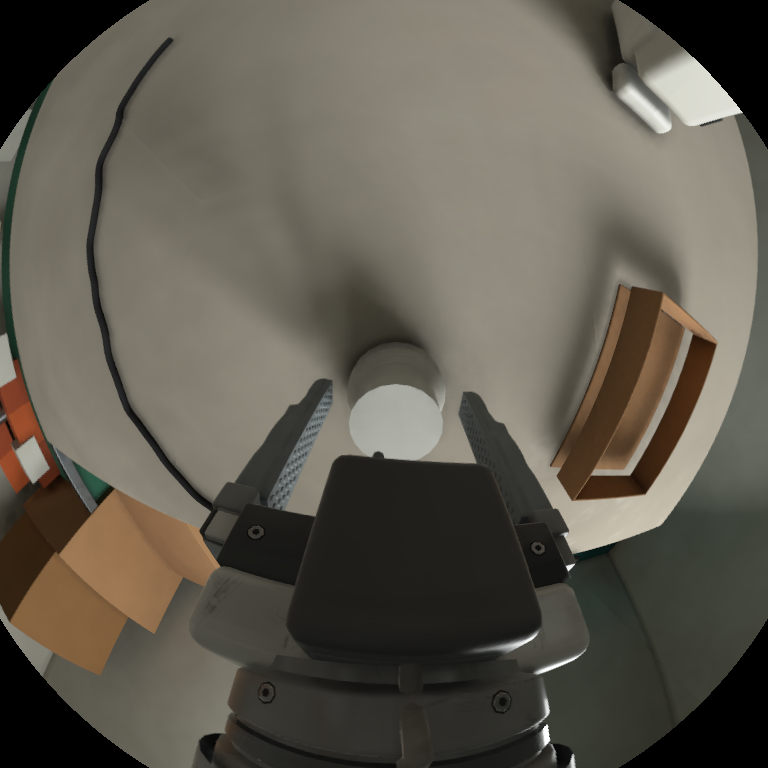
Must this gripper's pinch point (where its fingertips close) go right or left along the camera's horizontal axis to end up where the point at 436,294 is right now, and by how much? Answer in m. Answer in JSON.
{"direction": "right", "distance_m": 0.026}

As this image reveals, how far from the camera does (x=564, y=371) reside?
186 millimetres

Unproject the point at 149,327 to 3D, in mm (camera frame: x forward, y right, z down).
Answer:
(185, -222, -53)

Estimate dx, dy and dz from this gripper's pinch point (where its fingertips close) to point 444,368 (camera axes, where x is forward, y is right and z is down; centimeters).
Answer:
(2.2, 3.5, -1.9)

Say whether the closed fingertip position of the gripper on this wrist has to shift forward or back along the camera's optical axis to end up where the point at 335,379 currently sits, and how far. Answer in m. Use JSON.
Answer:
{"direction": "forward", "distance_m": 0.029}

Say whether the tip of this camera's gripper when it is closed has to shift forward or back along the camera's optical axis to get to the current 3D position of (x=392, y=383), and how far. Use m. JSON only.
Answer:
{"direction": "back", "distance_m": 0.030}

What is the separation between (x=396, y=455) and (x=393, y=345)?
71 mm

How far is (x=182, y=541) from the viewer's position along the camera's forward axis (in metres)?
0.82

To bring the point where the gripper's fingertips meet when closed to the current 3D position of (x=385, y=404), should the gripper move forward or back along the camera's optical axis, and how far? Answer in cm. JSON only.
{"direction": "back", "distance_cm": 2.6}

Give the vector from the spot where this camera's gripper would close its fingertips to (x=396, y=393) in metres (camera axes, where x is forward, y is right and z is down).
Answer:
(-0.029, -0.002, -0.004)

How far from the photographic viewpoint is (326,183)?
143 millimetres

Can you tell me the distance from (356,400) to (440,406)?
60 mm

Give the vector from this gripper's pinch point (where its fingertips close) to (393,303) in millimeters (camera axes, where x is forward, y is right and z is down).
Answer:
(6, -2, -62)

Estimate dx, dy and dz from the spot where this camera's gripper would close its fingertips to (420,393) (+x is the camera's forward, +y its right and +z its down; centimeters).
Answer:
(-3.0, 1.1, -0.4)

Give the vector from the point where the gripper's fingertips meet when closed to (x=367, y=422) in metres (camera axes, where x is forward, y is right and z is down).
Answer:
(-0.021, -0.017, 0.013)

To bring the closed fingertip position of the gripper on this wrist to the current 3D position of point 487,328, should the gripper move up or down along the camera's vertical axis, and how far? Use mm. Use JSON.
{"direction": "up", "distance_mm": 47}

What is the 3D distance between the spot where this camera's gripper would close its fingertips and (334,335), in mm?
62

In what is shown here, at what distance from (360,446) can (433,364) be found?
0.07 m

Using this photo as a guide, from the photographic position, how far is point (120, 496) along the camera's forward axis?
76.8 cm

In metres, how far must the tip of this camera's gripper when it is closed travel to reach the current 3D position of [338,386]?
0.05
